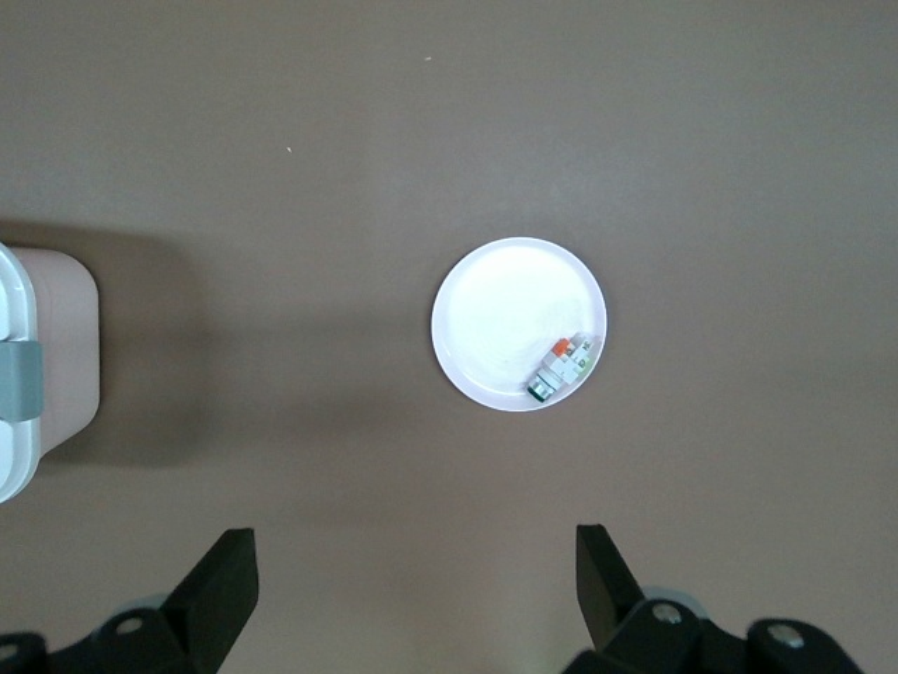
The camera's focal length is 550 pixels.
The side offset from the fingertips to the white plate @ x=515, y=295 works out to 3 in right.
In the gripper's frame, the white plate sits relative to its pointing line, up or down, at 2 in up.
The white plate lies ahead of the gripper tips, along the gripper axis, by 17 in.
